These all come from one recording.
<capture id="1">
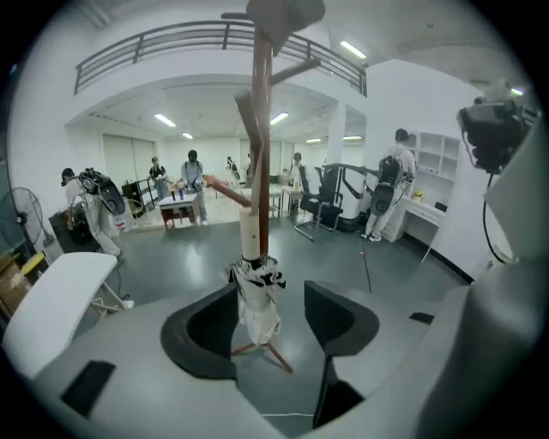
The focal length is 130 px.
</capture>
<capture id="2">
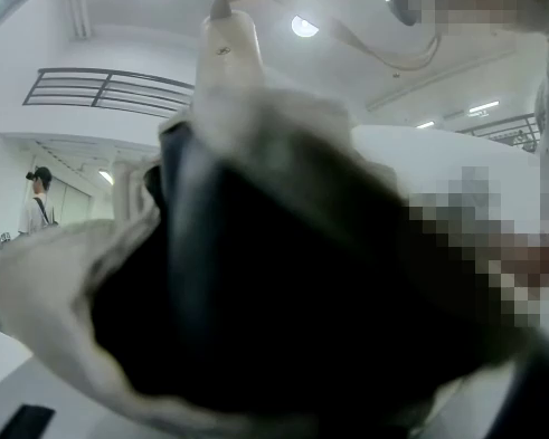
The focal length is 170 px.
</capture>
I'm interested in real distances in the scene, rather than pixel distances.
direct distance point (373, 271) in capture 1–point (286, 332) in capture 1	131 cm
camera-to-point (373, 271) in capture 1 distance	132 cm
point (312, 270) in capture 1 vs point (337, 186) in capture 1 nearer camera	point (312, 270) in capture 1
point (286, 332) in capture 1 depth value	75 cm
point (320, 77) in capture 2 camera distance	355 cm
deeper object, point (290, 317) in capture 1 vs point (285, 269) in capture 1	point (285, 269) in capture 1
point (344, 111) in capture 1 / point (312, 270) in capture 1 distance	291 cm
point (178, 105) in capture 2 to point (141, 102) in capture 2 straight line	57 cm
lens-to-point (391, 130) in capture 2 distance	246 cm
